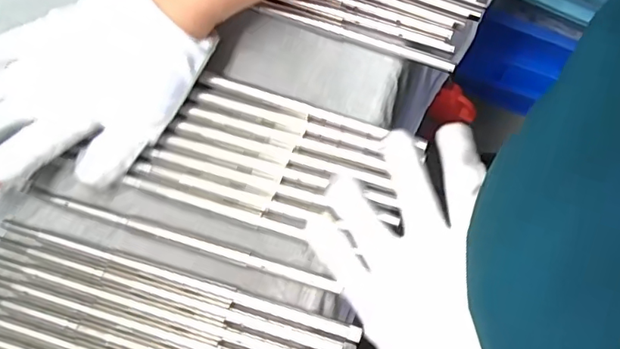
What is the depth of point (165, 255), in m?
0.31
